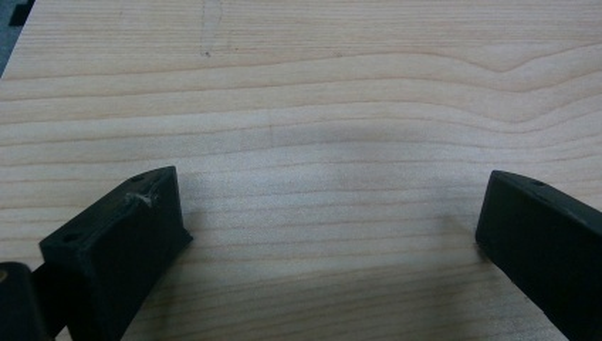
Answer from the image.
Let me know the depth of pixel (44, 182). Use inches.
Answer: 4.2 in
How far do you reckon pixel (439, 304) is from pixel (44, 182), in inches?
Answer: 5.4 in
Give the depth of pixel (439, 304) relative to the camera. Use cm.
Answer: 9.0 cm
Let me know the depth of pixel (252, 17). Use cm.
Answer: 14.1 cm
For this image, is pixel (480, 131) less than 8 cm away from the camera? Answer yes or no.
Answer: no
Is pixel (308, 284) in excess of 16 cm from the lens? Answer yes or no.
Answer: no
